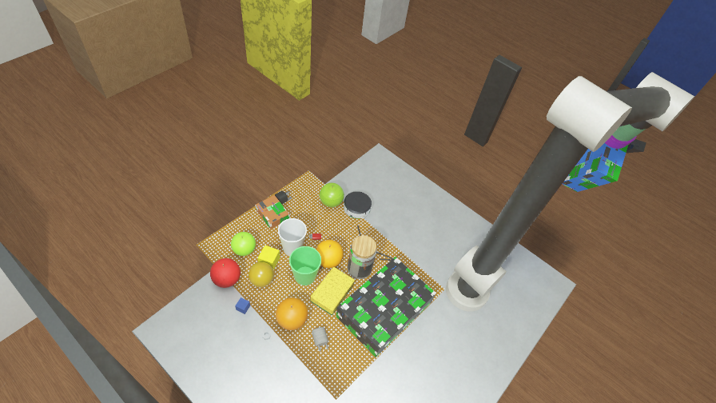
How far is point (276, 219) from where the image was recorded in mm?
1344

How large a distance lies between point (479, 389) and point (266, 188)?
1.511 m

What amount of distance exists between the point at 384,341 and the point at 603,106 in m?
0.704

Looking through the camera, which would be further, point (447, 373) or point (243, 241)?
point (243, 241)

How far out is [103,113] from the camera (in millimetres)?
2525

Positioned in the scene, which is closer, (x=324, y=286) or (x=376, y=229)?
(x=324, y=286)

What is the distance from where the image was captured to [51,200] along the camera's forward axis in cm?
216.6

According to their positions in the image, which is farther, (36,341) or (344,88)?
(344,88)

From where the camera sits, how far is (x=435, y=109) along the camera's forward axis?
9.251 feet

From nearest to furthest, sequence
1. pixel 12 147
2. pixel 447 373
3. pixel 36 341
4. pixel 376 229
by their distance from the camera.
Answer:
pixel 447 373
pixel 376 229
pixel 36 341
pixel 12 147

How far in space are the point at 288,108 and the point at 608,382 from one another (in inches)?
82.23

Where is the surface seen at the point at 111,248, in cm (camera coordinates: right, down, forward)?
(-109.4, 20.8, 204.9)

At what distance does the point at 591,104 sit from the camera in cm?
75.5

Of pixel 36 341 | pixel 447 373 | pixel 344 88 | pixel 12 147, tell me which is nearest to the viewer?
pixel 447 373

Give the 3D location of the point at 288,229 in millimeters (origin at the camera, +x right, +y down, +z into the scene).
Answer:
(-194, 77, 1296)

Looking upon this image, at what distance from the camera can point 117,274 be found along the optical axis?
197.8cm

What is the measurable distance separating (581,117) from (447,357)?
0.696 metres

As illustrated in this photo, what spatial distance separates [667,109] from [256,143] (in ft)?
6.408

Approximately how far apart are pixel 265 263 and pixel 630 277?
1863 mm

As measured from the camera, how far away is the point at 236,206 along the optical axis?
7.375ft

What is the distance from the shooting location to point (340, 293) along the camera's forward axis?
1.221 m

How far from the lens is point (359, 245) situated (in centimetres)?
120.4

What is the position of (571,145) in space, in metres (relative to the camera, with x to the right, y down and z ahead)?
(0.375, -0.099, 0.810)
